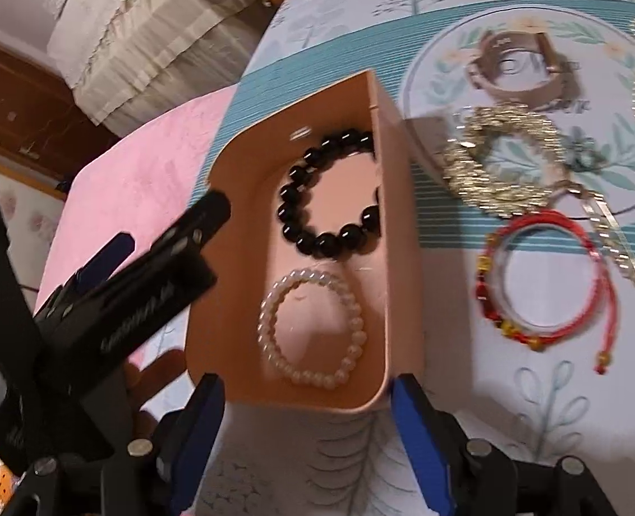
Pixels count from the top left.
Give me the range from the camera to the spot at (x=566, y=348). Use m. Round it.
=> 0.12
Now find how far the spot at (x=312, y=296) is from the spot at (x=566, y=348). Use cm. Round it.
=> 14
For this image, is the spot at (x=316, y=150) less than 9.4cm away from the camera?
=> Nope
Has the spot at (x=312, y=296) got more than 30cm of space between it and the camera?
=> Nope
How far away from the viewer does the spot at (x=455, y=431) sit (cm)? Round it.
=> 8
